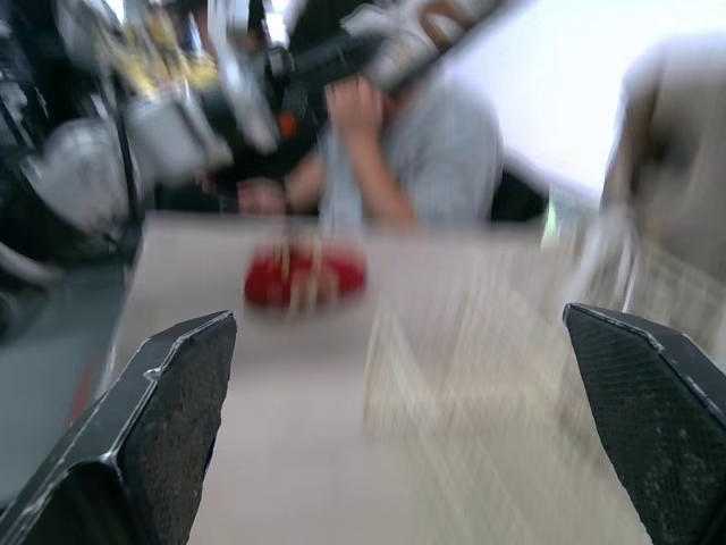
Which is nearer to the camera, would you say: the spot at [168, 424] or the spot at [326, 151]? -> When the spot at [168, 424] and the spot at [326, 151] are compared by distance to the camera, the closer is the spot at [168, 424].
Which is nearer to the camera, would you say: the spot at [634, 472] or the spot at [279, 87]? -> When the spot at [634, 472] and the spot at [279, 87] are compared by distance to the camera, the closer is the spot at [634, 472].
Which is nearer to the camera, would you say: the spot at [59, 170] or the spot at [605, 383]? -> When the spot at [59, 170] and the spot at [605, 383] are compared by distance to the camera, the closer is the spot at [605, 383].
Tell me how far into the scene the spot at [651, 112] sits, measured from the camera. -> In this image, the depth of the spot at [651, 112] is roughly 25.1 centimetres.
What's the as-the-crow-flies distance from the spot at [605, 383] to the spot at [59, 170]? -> The distance from the spot at [605, 383] to the spot at [59, 170] is 34.9 centimetres.
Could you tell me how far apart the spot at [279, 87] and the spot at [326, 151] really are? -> The vector from the spot at [279, 87] to the spot at [326, 151] has a length of 60.6 centimetres.
